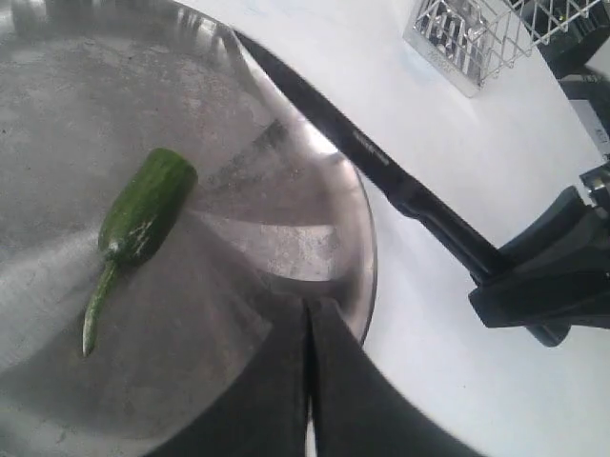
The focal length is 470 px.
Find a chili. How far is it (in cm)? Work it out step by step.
Location: (139, 217)
Endpoints: (99, 234), (142, 262)
Apparent size = √((142 − 99)² + (262 − 234)²) = 51 px
True size ≈ 2.2 cm
Depth = focal length × true size / apparent size = 470 × 2.2 / 51 = 20.3 cm
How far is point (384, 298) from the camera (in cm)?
30.5
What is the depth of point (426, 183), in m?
0.386
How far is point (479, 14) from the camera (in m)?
0.569
